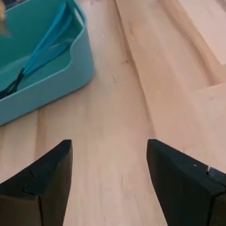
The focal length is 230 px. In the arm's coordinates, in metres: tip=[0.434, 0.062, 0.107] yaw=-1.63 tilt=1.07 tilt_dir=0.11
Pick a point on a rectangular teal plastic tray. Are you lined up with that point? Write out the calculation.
Rectangular teal plastic tray: pixel (73, 59)
Going straight down, the gripper lands at: (142, 210)
Error right in the picture ≈ -0.049 m
Error up in the picture ≈ 0.145 m
Picture right, in the arm's axes = (cos(yaw), sin(yaw)) = (cos(-1.63), sin(-1.63)) = (-0.059, -0.998)
Picture up, in the arm's axes = (-sin(yaw), cos(yaw)) = (0.998, -0.059)
Move = error right × picture right + error up × picture up = -0.049 × (-0.059, -0.998) + 0.145 × (0.998, -0.059) = (0.148, 0.040) m
New position = tip + move = (0.434, 0.062) + (0.148, 0.040) = (0.582, 0.102) m
Length of the move = √(0.148² + 0.040²) = 0.153 m
Lined up (within 0.02 m)? 0.153 ≥ 0.02, so no
